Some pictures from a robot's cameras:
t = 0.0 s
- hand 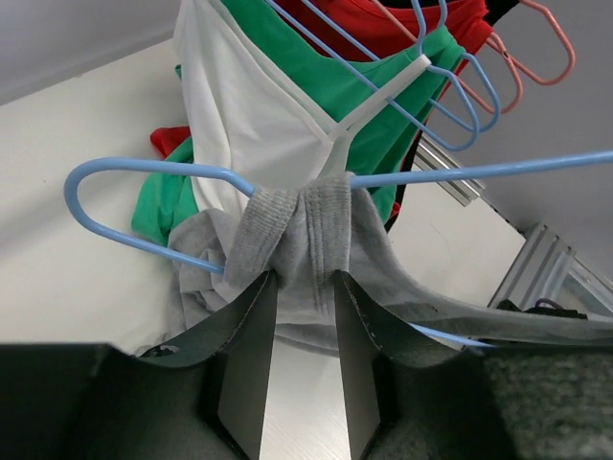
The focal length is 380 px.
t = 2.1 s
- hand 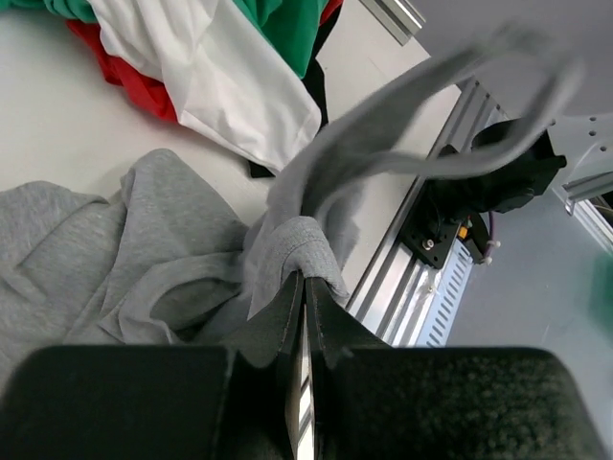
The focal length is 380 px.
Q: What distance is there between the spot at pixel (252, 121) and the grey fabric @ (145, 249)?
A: About 16.5 cm.
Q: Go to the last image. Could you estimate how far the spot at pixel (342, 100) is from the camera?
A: About 47.6 cm.
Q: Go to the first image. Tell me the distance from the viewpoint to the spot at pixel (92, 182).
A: About 50.5 cm.
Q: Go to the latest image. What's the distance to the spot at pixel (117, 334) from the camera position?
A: About 24.8 cm.
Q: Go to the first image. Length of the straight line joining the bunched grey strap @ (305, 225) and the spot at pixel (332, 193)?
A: About 1.7 cm.
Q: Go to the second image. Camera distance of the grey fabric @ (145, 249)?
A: About 25.2 cm.
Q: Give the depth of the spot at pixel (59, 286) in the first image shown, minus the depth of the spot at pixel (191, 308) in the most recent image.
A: 17.8 cm.
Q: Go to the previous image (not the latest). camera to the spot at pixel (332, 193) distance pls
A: About 14.0 cm.
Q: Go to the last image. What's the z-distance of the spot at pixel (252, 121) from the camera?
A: About 35.3 cm.
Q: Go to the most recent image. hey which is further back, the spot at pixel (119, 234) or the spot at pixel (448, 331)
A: The spot at pixel (448, 331).
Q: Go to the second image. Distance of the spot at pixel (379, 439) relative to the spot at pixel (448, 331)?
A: About 45.3 cm.
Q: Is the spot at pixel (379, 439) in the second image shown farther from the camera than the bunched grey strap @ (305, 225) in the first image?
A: No.
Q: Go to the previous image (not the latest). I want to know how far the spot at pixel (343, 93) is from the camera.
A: About 32.9 cm.
